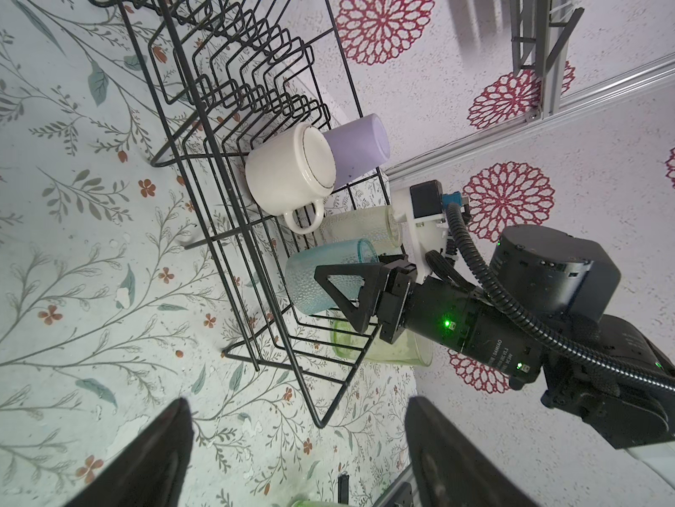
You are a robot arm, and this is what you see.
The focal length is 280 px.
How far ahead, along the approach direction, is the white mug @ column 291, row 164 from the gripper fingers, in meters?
0.247 m

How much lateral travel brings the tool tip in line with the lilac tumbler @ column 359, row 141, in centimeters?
right by 7.6 cm

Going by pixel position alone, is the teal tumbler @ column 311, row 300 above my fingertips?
yep

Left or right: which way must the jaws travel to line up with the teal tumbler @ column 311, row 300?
right

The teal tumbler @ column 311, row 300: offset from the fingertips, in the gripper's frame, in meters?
right by 0.013 m, then down by 0.116 m, then forward by 0.221 m

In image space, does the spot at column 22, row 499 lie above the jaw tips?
nope

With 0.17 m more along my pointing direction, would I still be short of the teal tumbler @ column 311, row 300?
yep

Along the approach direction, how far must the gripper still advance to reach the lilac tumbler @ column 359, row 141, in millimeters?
321 mm

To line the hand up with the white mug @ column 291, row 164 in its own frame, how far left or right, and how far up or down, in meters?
left by 0.009 m, then up by 0.030 m

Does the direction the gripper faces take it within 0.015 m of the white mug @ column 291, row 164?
nope

